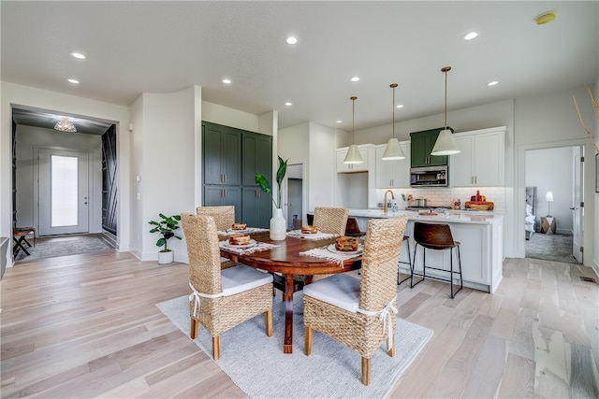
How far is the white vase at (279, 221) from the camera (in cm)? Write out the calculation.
Edge pixels: (277, 207), (277, 241)
Physical size ≈ 30.4 cm
Size in the image = 241 − 207 = 34 px
Focal length ≈ 260 px
Depth = focal length × physical size / size in the image = 260 × 30.4 / 34 = 232.5 cm
